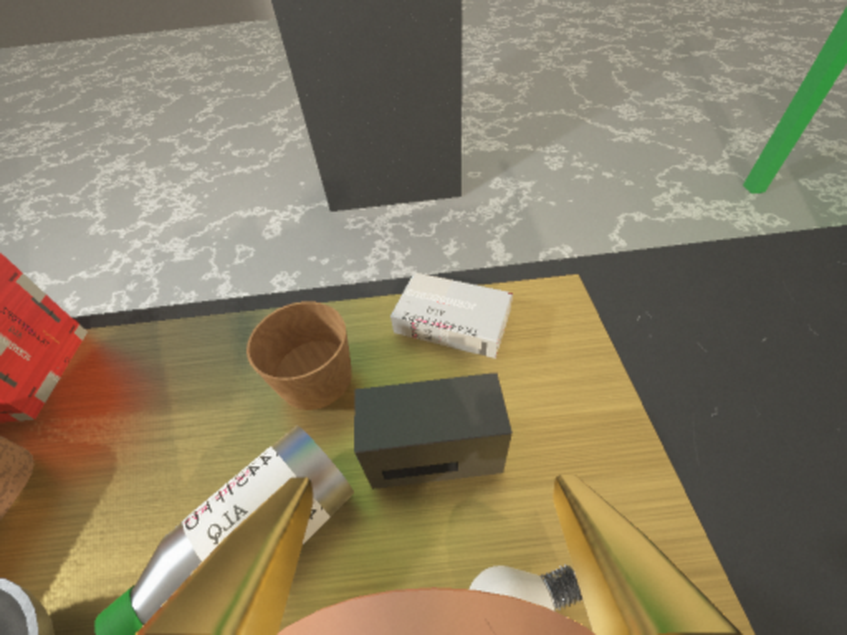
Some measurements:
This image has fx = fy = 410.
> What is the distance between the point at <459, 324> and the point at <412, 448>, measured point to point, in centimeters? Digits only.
9.8
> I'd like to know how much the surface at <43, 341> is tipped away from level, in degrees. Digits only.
90
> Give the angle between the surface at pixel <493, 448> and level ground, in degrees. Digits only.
90
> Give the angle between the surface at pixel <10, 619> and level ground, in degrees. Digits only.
48
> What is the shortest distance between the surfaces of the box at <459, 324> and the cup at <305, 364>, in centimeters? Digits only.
3.3
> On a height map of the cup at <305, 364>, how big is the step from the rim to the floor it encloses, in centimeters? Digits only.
3.3
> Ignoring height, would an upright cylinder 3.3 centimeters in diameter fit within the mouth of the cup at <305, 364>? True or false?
True.
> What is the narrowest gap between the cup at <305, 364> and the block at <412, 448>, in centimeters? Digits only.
2.7
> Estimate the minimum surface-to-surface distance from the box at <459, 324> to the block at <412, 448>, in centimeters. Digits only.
4.1
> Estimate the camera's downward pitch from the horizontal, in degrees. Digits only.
49
